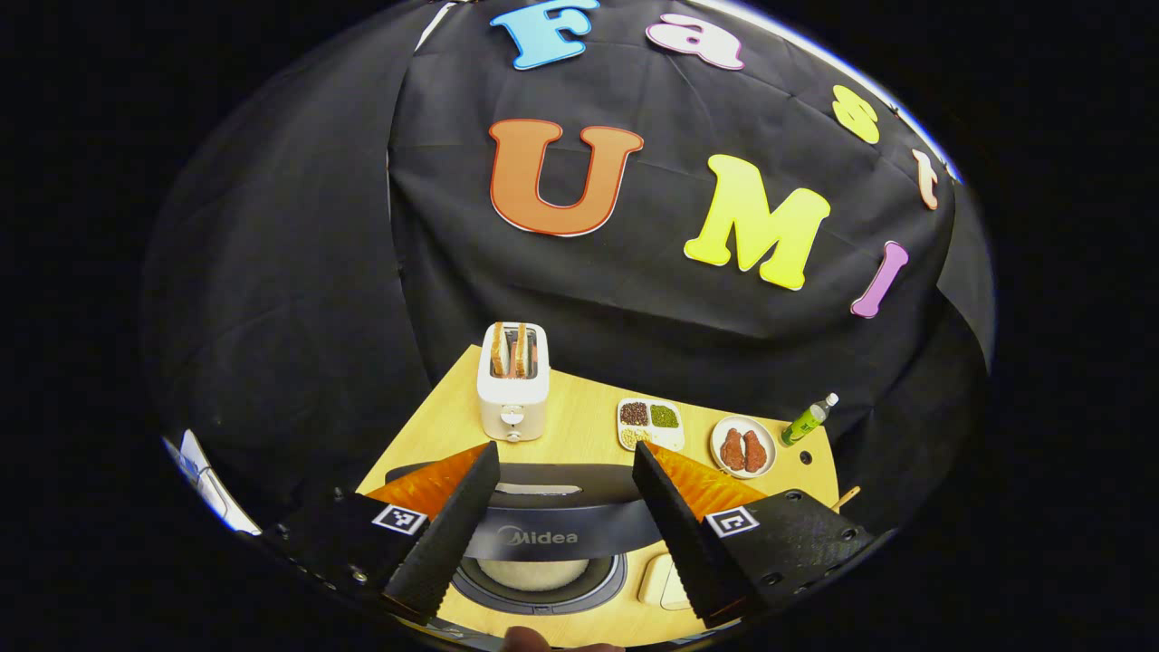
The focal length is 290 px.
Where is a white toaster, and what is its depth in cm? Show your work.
Location: (512, 392)
Edge pixels: (477, 382), (548, 382)
Apparent span = 548 - 477 = 71 px
Real span ≈ 10.9 cm
Distance from the camera = focal length * real span / apparent span = 290 * 10.9 / 71 = 44.5 cm
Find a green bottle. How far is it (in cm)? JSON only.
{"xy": [815, 415], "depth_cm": 45.3}
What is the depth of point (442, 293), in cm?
70.9
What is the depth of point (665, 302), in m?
0.63
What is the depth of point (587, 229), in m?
0.57
